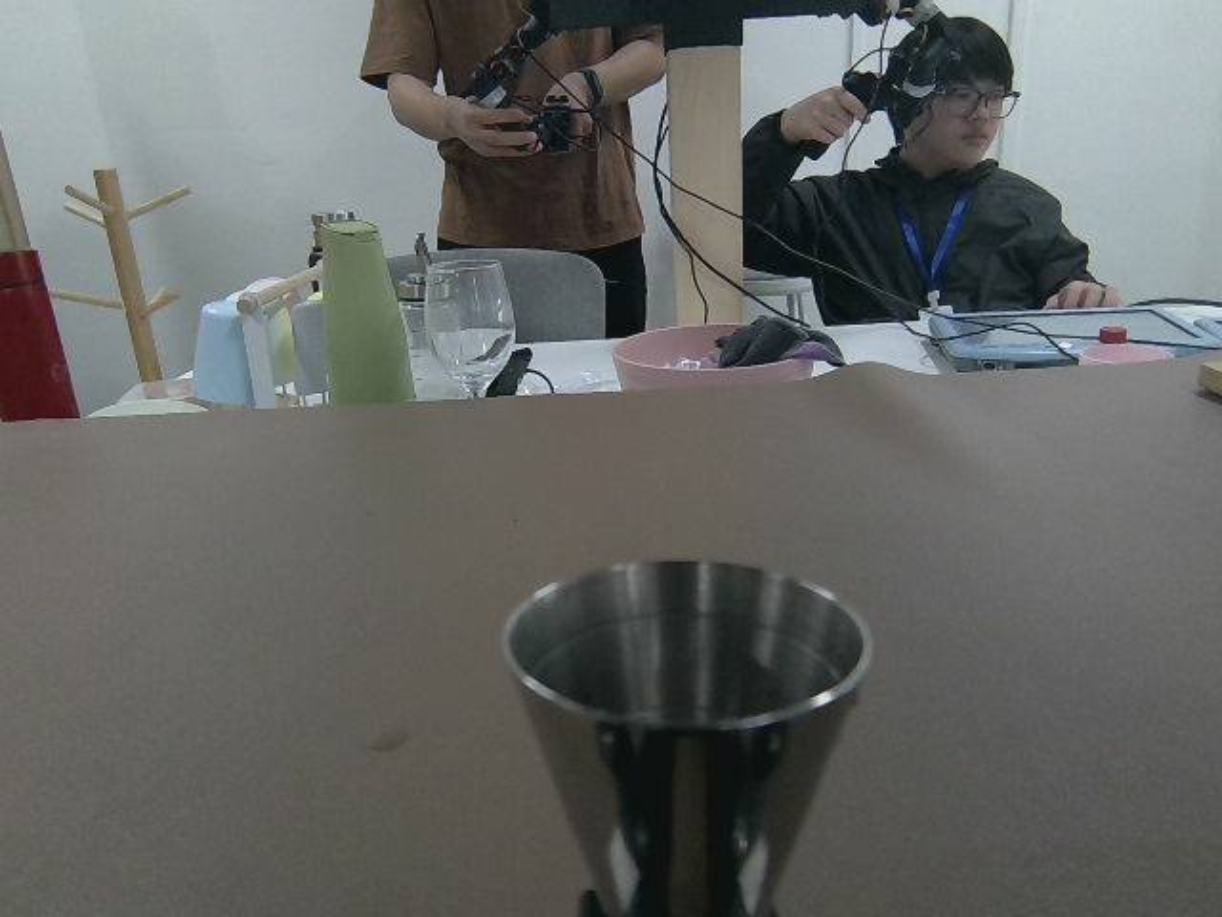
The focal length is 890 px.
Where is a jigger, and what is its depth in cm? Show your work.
Pixel: (684, 686)
Edge pixels: (537, 739), (835, 739)
Size in pixels = 835 - 537 = 298 px
True size ≈ 4.4 cm
Depth = focal length × true size / size in pixels = 890 × 4.4 / 298 = 13.1 cm
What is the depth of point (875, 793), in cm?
26.0
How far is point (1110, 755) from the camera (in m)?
0.269
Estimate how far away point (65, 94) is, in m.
2.357
